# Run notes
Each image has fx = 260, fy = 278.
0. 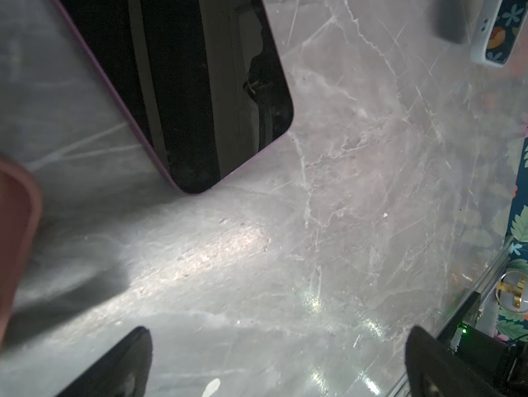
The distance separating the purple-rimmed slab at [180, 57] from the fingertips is 10.8 cm.
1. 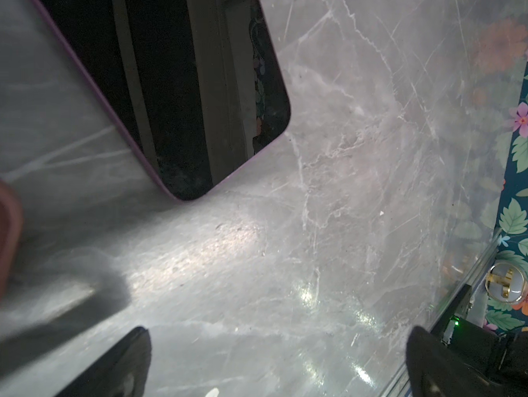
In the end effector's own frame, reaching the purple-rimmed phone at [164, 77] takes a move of 4.1 cm to the left, 8.0 cm up and 4.1 cm forward.
